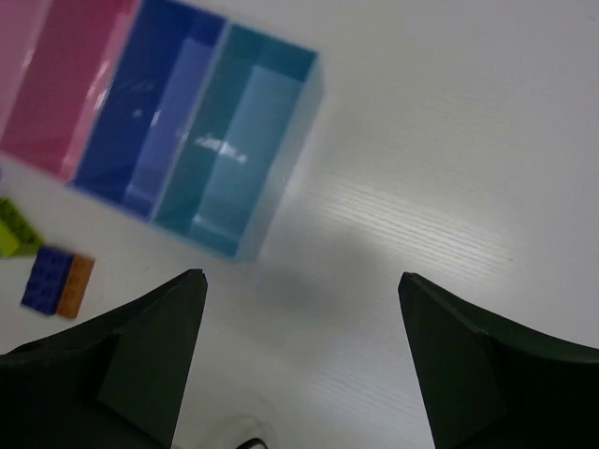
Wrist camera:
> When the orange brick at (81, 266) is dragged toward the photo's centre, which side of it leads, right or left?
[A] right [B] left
A
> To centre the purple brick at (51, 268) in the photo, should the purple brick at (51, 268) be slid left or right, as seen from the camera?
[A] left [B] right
B
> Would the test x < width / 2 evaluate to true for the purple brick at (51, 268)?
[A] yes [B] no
A
